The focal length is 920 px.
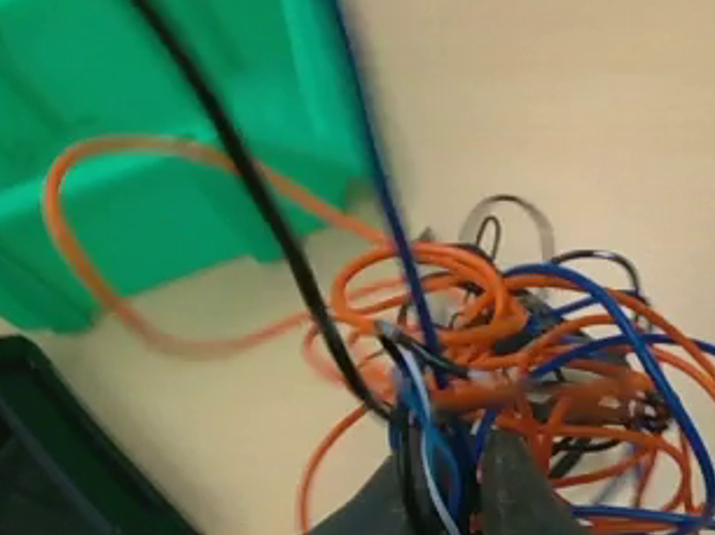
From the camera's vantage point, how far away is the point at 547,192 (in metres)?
0.360

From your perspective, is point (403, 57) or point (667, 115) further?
point (403, 57)

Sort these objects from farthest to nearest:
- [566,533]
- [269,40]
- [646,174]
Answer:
1. [269,40]
2. [646,174]
3. [566,533]

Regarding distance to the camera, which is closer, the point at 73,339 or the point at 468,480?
the point at 468,480

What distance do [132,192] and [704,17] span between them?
24.1 centimetres

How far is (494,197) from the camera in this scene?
0.367 m

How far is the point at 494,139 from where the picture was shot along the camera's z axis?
38.2 cm

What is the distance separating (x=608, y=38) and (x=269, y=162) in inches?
6.24

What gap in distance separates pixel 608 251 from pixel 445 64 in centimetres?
12.4

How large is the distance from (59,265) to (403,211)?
0.436ft

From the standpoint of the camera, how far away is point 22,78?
16.84 inches

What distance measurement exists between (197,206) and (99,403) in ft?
0.299

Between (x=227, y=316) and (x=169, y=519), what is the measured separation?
9.8 cm

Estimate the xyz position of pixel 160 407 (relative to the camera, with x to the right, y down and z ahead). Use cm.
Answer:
(-7.6, 5.5, 36.9)

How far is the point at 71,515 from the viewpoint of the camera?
356 millimetres

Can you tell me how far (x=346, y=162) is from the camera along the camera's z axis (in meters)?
0.345

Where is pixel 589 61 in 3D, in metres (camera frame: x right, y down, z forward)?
(0.099, -0.087, 0.386)

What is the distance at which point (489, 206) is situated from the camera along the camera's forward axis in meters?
0.366

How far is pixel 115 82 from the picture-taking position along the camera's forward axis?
0.436 m

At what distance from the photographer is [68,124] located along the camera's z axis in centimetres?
45.1

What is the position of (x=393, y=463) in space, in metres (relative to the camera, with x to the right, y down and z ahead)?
(0.005, 0.027, 0.124)

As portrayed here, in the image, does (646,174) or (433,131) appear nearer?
(646,174)

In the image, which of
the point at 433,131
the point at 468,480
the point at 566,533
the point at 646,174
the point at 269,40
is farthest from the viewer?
the point at 269,40
